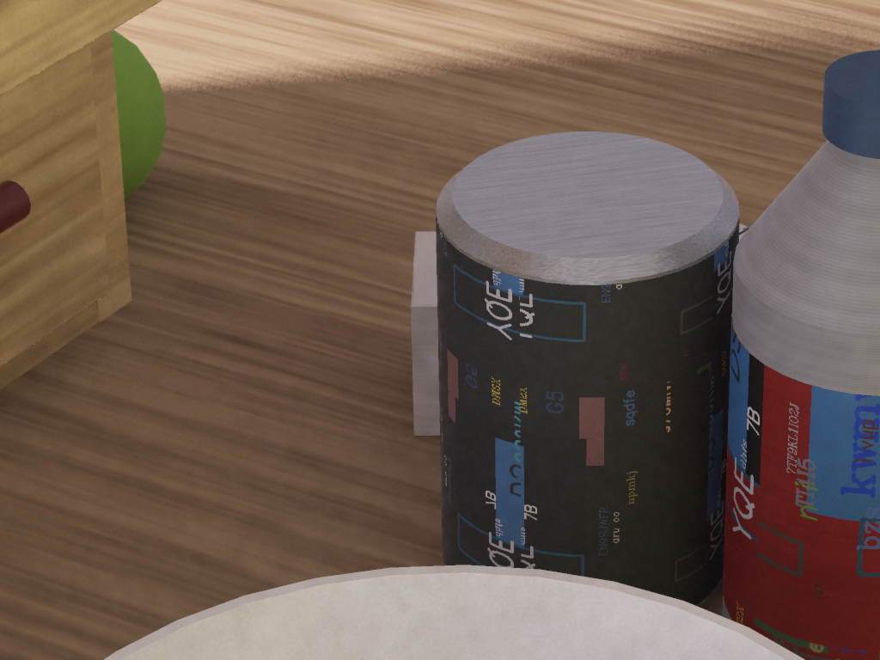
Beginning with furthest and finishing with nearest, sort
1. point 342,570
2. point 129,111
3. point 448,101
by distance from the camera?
point 448,101, point 129,111, point 342,570

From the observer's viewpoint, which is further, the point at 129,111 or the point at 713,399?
the point at 129,111

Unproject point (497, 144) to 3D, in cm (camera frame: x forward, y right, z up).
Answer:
(106.3, 1.9, 6.0)

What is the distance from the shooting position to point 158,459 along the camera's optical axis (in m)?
0.902

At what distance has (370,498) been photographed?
2.898ft

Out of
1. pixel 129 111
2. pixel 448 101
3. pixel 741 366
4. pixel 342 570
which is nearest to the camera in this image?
pixel 741 366

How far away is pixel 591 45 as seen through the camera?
3.694 feet

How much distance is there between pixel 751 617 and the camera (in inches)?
31.31

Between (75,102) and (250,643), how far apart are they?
0.230 metres

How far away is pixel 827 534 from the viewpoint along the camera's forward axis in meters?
0.767

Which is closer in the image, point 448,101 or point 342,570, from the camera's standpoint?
point 342,570

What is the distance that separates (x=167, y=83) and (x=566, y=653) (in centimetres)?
41.8

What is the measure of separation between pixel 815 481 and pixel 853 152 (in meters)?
0.079

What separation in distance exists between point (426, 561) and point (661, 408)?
0.317 ft

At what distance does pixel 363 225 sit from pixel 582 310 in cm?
25.3

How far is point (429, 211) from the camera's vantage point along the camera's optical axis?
3.359 feet

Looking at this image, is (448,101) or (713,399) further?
(448,101)

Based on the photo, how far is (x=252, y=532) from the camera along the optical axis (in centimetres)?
87.0

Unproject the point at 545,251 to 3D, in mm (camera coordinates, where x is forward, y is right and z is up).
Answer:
(773, 25, 19)

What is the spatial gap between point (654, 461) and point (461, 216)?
7.6 centimetres

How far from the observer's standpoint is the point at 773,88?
109.5cm

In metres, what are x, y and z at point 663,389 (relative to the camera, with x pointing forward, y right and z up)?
(0.788, 0.054, -0.014)

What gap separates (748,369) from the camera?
0.765 meters
